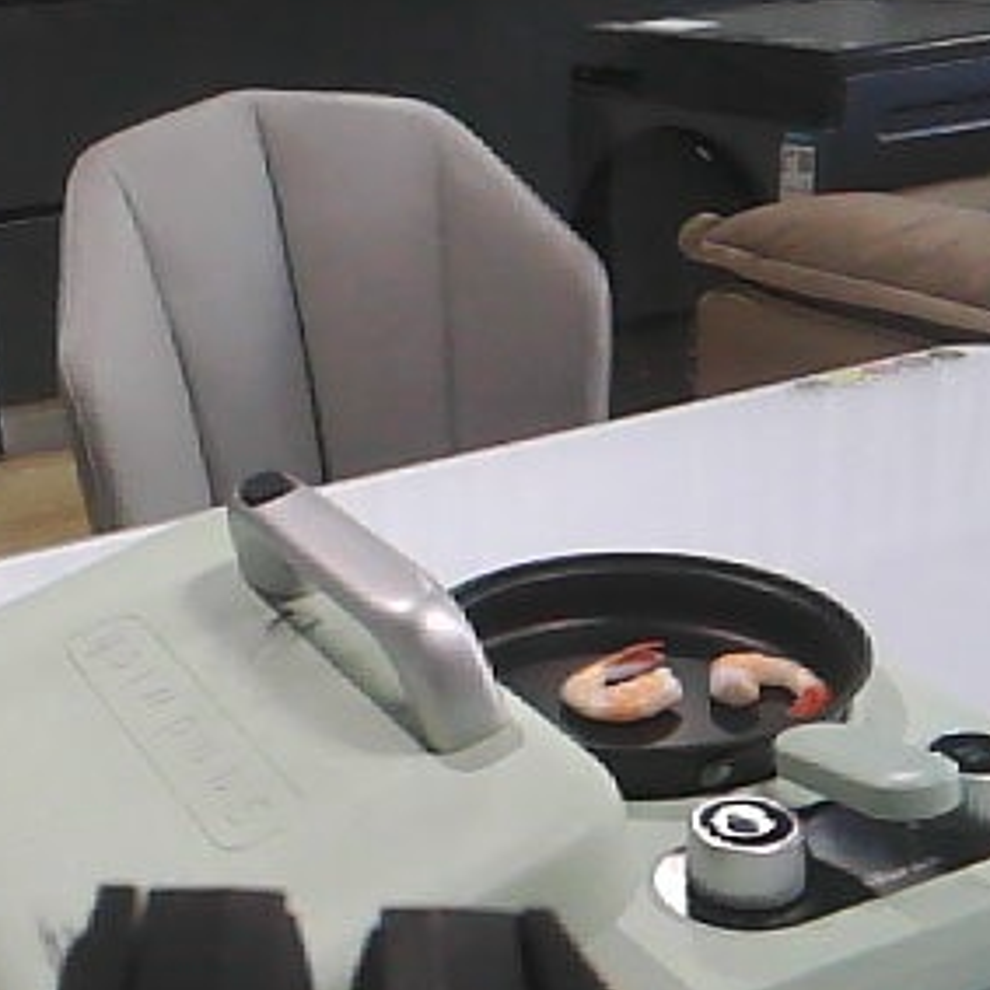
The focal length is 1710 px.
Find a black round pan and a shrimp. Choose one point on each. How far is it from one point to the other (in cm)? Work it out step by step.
Black round pan: at (557, 613), depth: about 68.0 cm
Shrimp: at (627, 683), depth: about 61.4 cm
Difference across the image: about 3.0 cm
Depth difference = 68.0 - 61.4 = 6.6 cm
Distance = sqrt(difference across the image^2 + depth difference^2) = sqrt(3.0^2 + 6.6^2) = 7.2 cm
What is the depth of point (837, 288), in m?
1.843
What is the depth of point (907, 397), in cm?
110.1
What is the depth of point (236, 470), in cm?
147.5
